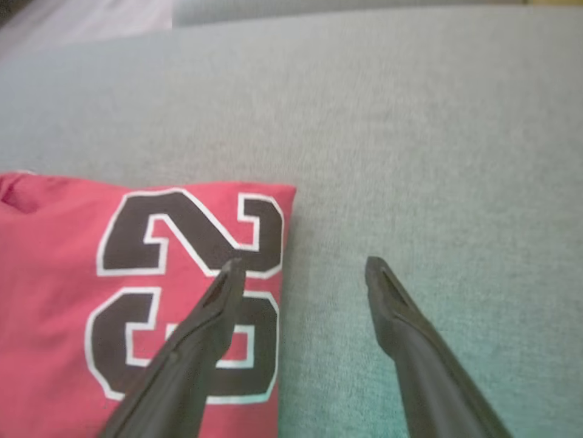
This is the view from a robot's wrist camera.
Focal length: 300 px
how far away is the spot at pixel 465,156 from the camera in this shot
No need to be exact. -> Maybe 0.16 meters.
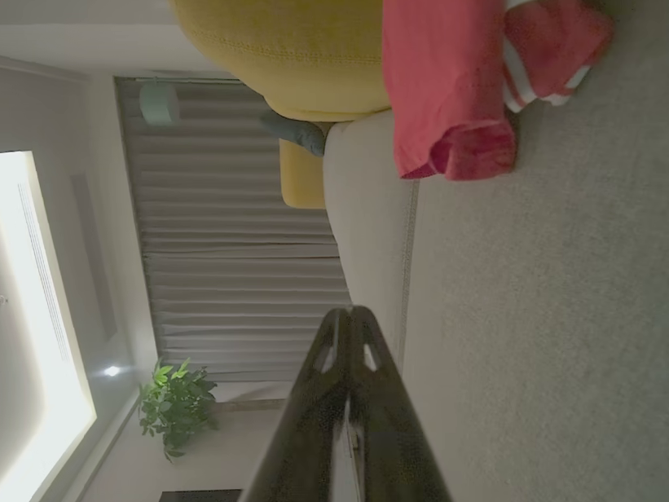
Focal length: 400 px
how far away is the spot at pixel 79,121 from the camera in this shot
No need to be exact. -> Maybe 3.47 meters.
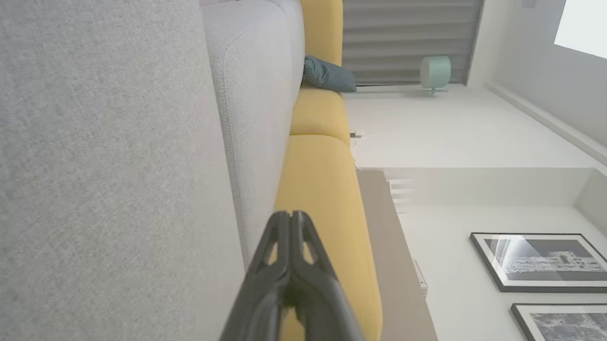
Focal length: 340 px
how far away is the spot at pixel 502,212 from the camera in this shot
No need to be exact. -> Maybe 2.16 meters.
